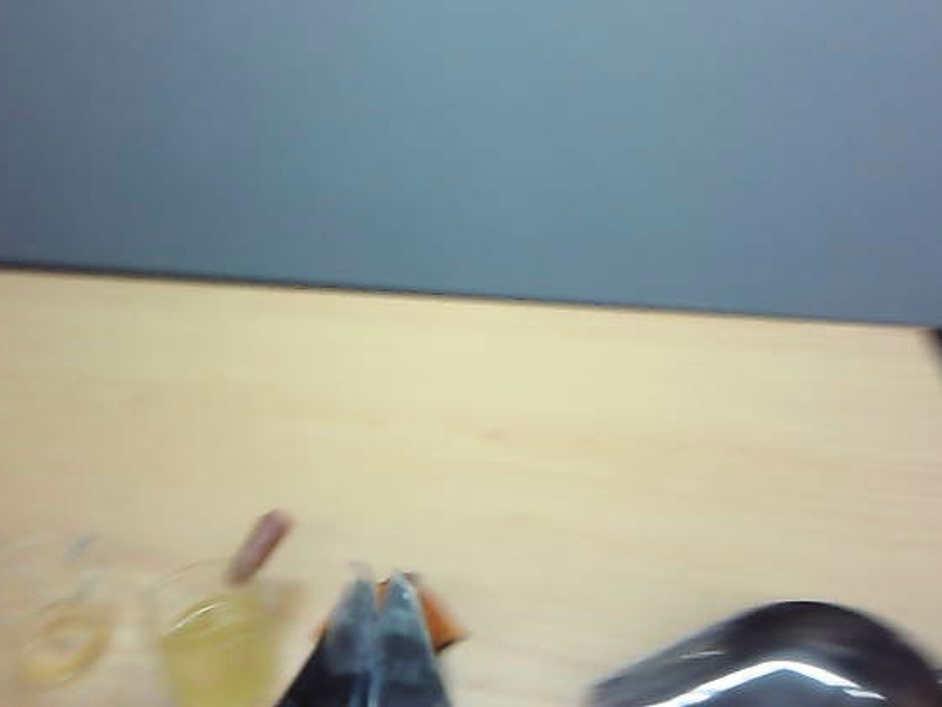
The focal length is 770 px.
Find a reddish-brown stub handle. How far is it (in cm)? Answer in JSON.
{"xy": [276, 523], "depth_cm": 47.2}
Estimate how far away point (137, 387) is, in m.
0.673
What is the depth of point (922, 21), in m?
0.572
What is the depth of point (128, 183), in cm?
78.9
